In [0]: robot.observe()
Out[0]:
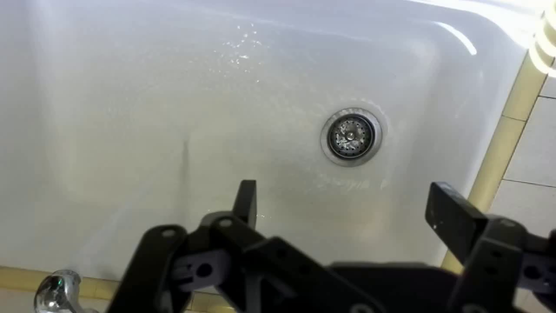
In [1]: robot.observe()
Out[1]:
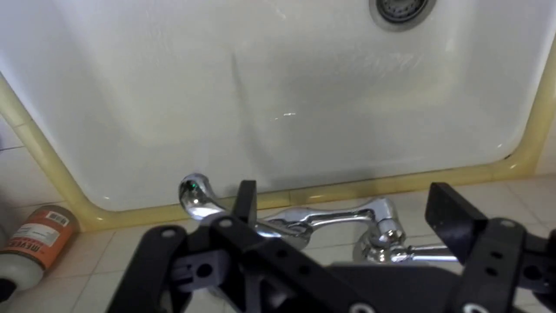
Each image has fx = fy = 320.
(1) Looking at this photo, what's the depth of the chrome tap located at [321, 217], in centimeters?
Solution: 37.7cm.
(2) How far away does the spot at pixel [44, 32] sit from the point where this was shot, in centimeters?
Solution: 47.5cm.
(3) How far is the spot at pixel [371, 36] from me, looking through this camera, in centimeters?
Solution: 55.6cm.
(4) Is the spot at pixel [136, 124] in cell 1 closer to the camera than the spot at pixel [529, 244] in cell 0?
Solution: No.
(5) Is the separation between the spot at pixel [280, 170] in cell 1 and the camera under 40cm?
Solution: No.
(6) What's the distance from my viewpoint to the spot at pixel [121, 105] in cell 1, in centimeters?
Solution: 60.8cm.
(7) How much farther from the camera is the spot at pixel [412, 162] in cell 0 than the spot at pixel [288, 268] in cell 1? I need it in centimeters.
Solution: 48.6cm.
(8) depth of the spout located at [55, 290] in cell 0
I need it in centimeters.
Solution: 24.7cm.
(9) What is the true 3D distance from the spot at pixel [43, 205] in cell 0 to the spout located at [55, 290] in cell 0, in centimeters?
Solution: 41.7cm.
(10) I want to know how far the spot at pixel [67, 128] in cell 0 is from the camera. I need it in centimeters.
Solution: 58.2cm.
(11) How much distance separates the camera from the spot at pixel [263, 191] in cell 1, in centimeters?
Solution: 55.7cm.
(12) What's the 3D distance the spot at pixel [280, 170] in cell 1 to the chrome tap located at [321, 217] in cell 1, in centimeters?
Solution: 19.6cm.
